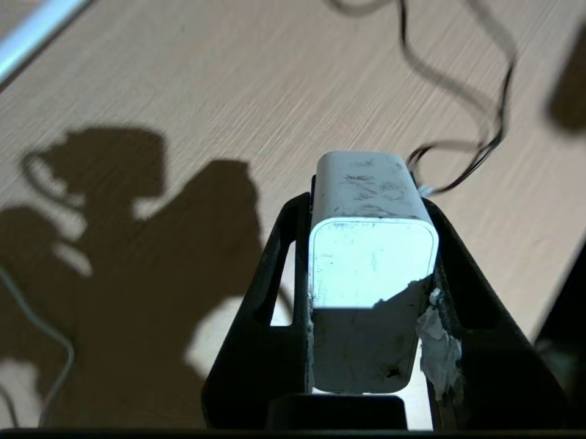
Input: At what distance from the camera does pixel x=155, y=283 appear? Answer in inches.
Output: 10.7 in
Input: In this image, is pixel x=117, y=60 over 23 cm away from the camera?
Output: yes
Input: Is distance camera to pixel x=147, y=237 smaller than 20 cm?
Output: no
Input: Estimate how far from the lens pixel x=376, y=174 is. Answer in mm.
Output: 108 mm
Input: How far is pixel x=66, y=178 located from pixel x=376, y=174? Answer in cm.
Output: 24.9 cm
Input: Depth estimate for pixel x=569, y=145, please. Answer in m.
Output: 0.324 m
